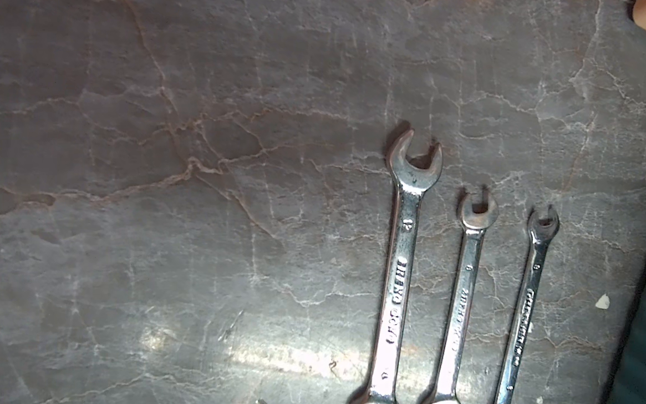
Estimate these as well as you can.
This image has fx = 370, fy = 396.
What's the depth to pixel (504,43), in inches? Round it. 7 in
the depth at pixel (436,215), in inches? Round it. 7 in
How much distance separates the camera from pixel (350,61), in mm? 170 mm
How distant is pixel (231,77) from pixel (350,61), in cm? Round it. 5 cm
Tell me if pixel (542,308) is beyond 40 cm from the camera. nope
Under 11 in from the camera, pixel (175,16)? yep
